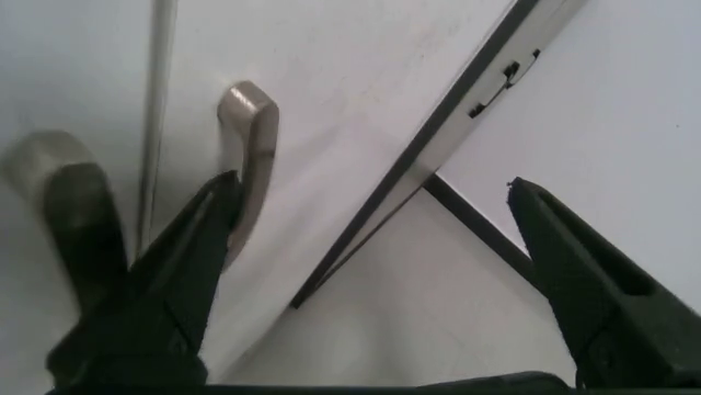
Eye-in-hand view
<question>Give the 3D distance separating the surface at (646, 154) and the surface at (633, 147).
[a] 1.7 cm
[b] 4.7 cm
[c] 8.0 cm
[d] 2.8 cm</question>
<answer>d</answer>
<question>Tell me how far into the scene the surface at (633, 147) sits, measured from the camera.
[a] 37.4 cm
[b] 72.9 cm
[c] 19.2 cm
[d] 9.8 cm</question>
<answer>b</answer>
<question>Could you estimate how far the surface at (646, 154) is from the camera?
[a] 36.0 cm
[b] 51.1 cm
[c] 25.4 cm
[d] 72.4 cm</question>
<answer>d</answer>
